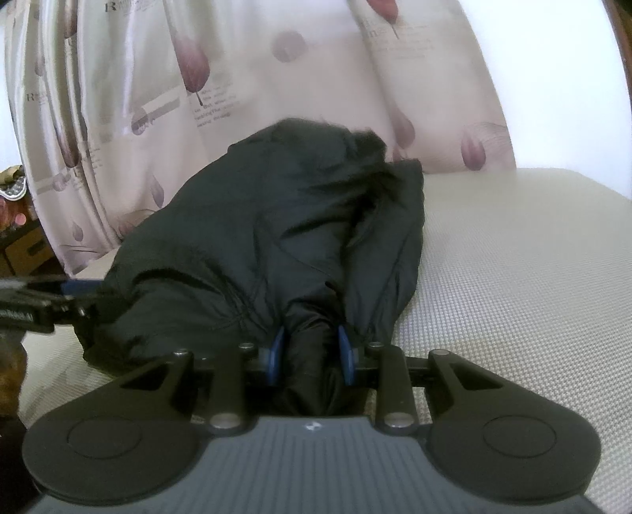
I'm trying to figure out if pixel (505, 333) or the mattress seen at (514, 277) is closer to the camera. Which?
Answer:
Pixel (505, 333)
